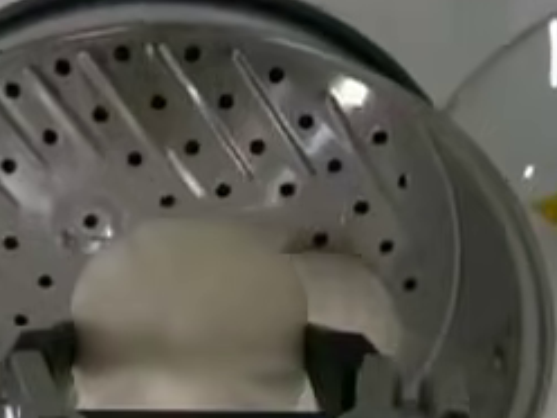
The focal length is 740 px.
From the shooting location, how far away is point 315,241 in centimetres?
34.1

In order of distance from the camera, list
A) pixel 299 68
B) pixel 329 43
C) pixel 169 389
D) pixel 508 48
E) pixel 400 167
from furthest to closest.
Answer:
pixel 508 48
pixel 400 167
pixel 299 68
pixel 329 43
pixel 169 389

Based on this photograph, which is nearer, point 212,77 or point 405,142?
point 212,77

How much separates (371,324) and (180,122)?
0.12 meters

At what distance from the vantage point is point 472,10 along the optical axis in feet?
1.56

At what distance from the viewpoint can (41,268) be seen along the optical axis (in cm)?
32.2

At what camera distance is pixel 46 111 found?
289 millimetres

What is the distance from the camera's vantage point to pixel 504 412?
324mm

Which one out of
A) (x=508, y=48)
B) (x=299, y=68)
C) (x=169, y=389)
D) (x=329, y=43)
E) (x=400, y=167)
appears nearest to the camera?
(x=169, y=389)

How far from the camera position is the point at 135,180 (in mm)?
311

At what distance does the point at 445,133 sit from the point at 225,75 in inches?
3.65

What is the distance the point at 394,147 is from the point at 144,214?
11.1cm

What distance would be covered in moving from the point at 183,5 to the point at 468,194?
140mm

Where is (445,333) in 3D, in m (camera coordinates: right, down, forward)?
(0.077, 0.059, 0.370)

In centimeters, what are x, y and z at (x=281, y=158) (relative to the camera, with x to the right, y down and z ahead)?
(0.1, -2.2, 31.8)

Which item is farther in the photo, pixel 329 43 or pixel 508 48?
pixel 508 48

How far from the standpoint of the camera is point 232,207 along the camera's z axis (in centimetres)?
32.6

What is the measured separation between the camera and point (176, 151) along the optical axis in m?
0.31

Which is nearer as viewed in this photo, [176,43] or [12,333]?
[176,43]

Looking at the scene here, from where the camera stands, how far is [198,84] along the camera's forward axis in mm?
295

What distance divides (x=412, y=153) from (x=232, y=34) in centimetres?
9.5

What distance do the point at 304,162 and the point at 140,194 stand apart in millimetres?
72

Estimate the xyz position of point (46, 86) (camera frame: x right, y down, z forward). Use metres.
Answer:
(-0.094, -0.049, 0.285)
